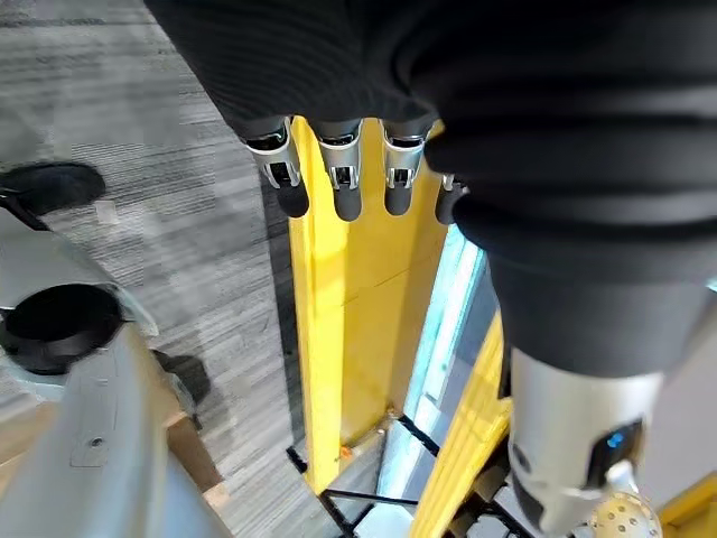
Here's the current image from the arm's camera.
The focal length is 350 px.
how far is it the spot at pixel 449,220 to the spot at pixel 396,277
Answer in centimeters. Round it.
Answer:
Roughly 71 cm in a straight line.
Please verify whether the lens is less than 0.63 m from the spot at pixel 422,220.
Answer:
no
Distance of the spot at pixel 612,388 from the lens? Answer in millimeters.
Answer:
I'd say 65 mm.
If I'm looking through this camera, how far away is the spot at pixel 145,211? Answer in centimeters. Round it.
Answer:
That's 60 cm.
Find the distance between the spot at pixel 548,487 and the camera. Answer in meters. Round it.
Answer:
The spot at pixel 548,487 sits about 0.09 m away.
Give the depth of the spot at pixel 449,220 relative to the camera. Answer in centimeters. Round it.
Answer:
17 cm from the camera.
